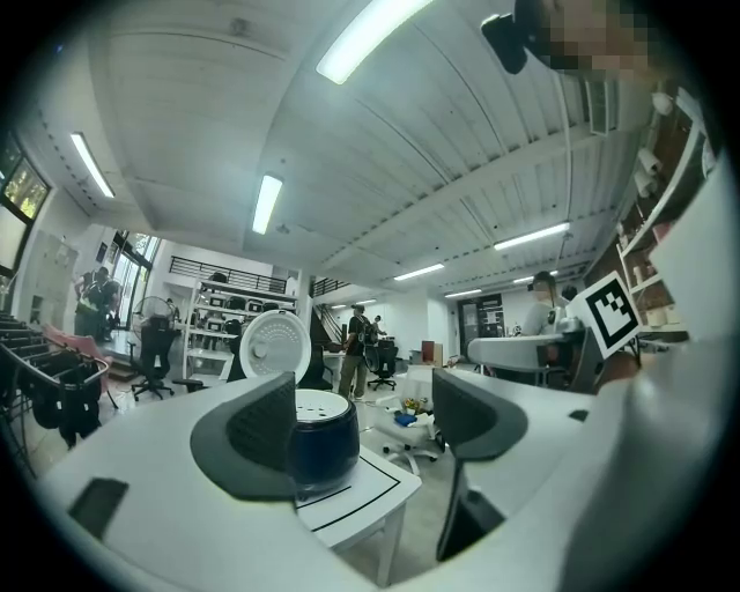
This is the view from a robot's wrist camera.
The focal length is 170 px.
In the real scene, the rice cooker located at x=326, y=442 and the surface at x=363, y=249 are separated by 3.06 m, point to point.
In the real scene, the surface at x=400, y=441 and the surface at x=213, y=323 are separated by 3.20 m, point to point.
In the real scene, the surface at x=268, y=245 and the surface at x=276, y=183 are separated by 2.26 m, point to point.
In the real scene, the surface at x=502, y=227 and the surface at x=387, y=368 are separated by 3.48 m, point to point.
Relative to the camera, the surface at x=213, y=323 sits at a depth of 2.36 m.
Measured from the camera, the surface at x=276, y=183 sits behind the rice cooker located at x=326, y=442 by 1.10 m.
The distance from the camera to the surface at x=387, y=368 is 3.49 m.
Between the surface at x=502, y=227 and the surface at x=400, y=441, the one that comes first in depth is the surface at x=400, y=441.
